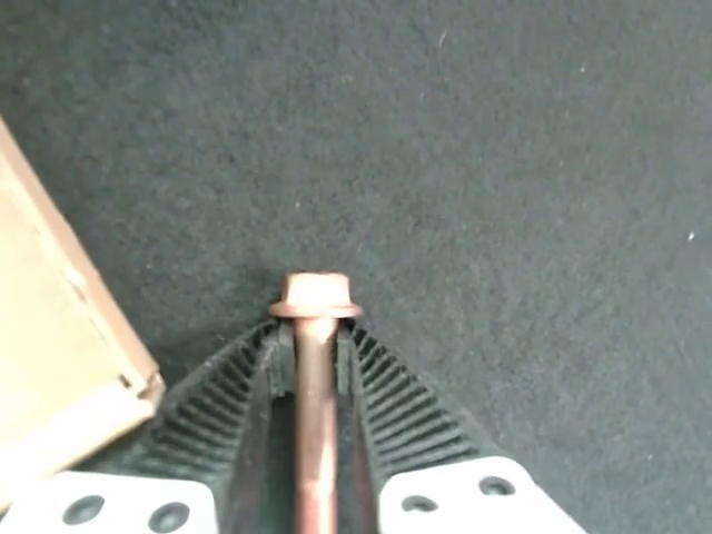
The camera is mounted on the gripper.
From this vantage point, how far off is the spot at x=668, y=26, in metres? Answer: 0.164 m.
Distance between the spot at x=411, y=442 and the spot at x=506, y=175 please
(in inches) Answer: 3.6 in.
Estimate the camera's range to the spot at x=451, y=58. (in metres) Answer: 0.149 m.
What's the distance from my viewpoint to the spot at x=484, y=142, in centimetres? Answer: 15.0 cm.
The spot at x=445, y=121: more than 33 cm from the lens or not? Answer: No.
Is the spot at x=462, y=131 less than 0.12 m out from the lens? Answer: No.
